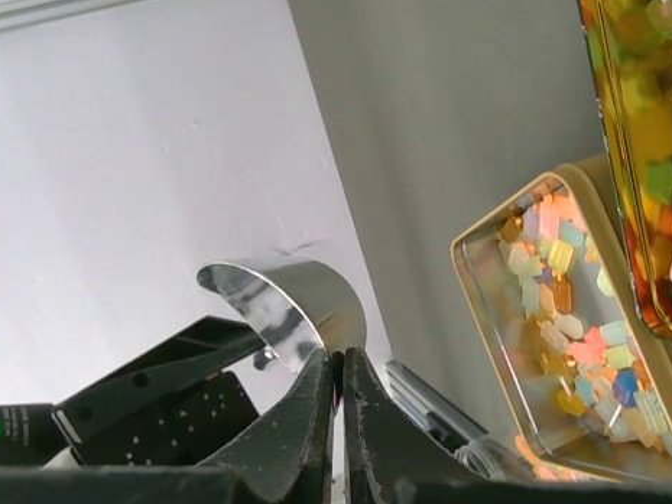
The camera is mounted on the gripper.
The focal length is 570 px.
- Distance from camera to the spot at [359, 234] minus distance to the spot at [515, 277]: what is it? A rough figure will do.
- 506 millimeters
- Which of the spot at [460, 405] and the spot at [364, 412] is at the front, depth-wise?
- The spot at [364, 412]
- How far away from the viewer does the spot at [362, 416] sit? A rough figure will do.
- 93 millimeters
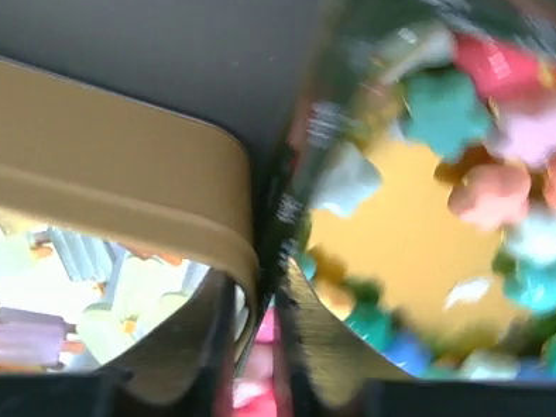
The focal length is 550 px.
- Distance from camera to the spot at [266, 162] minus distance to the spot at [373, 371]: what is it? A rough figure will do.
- 95 millimeters
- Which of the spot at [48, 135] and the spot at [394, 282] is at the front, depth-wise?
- The spot at [48, 135]
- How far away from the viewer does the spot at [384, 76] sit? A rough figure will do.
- 140 millimeters
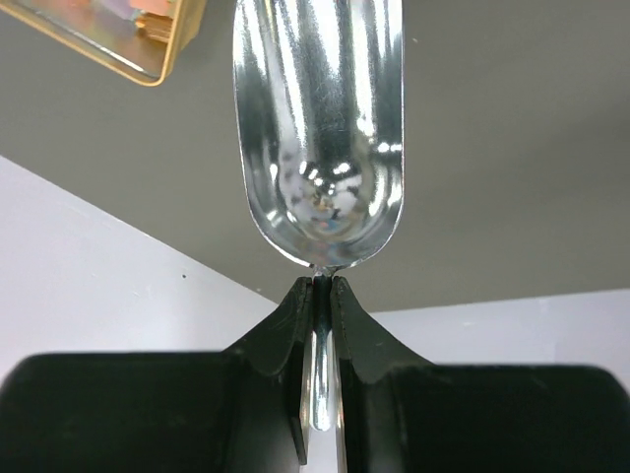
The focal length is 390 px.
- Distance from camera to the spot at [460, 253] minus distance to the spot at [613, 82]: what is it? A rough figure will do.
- 225 millimeters
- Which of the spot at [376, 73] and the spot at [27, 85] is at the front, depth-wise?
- The spot at [376, 73]
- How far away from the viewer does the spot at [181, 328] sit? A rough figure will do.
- 673 millimeters
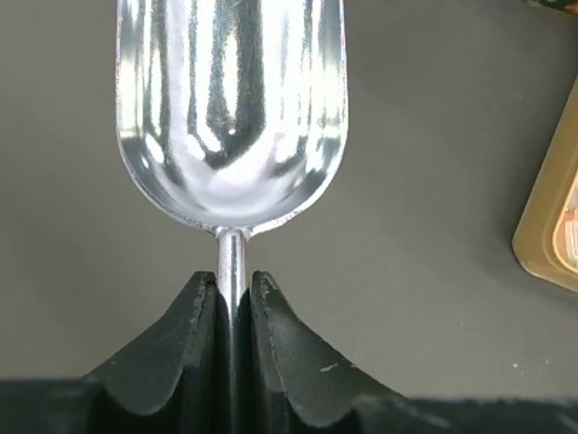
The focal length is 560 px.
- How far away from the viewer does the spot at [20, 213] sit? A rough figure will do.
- 412 millimeters
